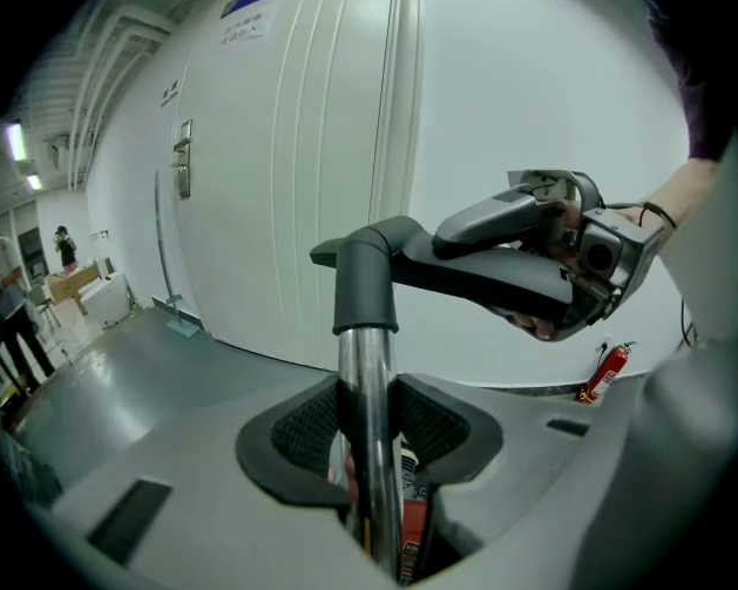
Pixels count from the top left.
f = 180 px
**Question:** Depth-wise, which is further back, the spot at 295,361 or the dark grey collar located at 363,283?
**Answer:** spot at 295,361

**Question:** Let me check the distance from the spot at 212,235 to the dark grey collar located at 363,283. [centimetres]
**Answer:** 81.6

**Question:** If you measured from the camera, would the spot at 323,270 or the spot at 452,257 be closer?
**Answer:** spot at 452,257

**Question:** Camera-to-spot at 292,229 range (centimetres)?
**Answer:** 52.5

